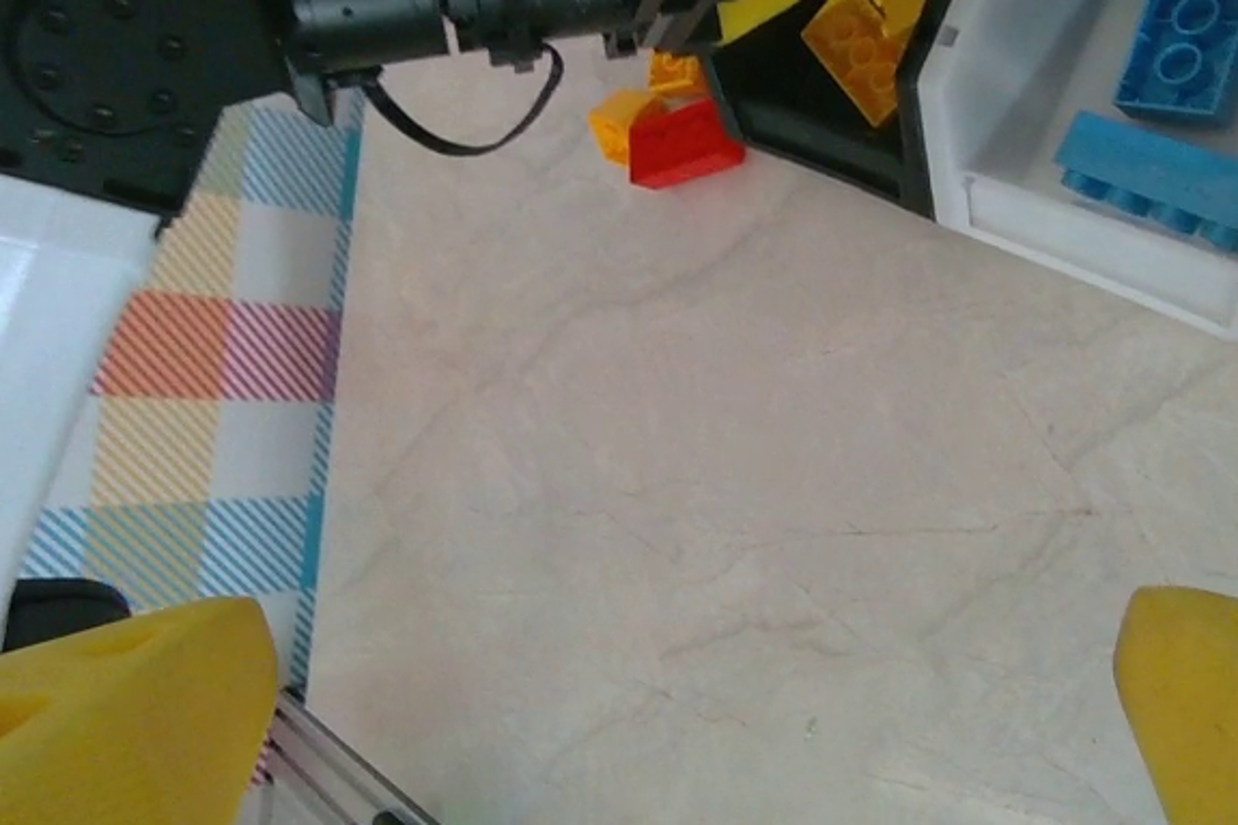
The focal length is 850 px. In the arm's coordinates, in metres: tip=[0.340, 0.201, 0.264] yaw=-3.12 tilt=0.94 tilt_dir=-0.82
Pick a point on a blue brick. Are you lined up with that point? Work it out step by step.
Blue brick: at (1193, 190)
Where the gripper would land if lowered straight down: (1210, 529)
Error right in the picture ≈ 0.015 m (measured parallel to the ground, though from here the point appears left of the landing spot)
Error up in the picture ≈ 0.103 m
Picture right, in the arm's axes = (cos(yaw), sin(yaw)) = (cos(-3.12), sin(-3.12)) = (-1.000, -0.022)
Picture up, in the arm's axes = (-sin(yaw), cos(yaw)) = (0.022, -1.000)
Move = error right * picture right + error up * picture up = 0.015 * (-1.000, -0.022) + 0.103 * (0.022, -1.000) = (-0.013, -0.103) m
Target = tip + move = (0.340, 0.201) + (-0.013, -0.103) = (0.327, 0.098) m
Length of the move = sqrt((-0.013)^2 + (-0.103)^2) = 0.104 m
Lined up (within 0.02 m)? 0.104 >= 0.02, so no
